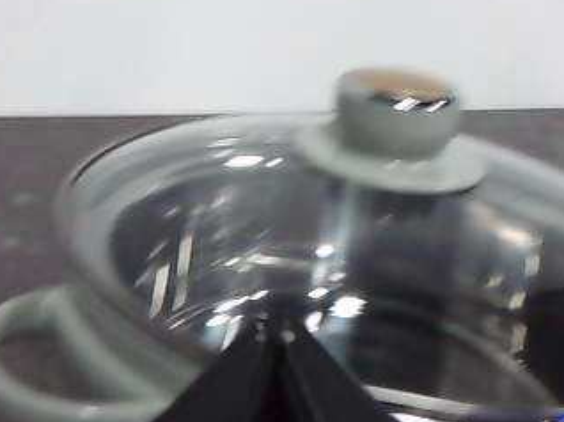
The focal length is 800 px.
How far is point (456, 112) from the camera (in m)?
0.28
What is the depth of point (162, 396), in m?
0.23
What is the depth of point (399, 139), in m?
0.28
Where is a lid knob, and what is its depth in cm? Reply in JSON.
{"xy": [396, 112], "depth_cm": 27.5}
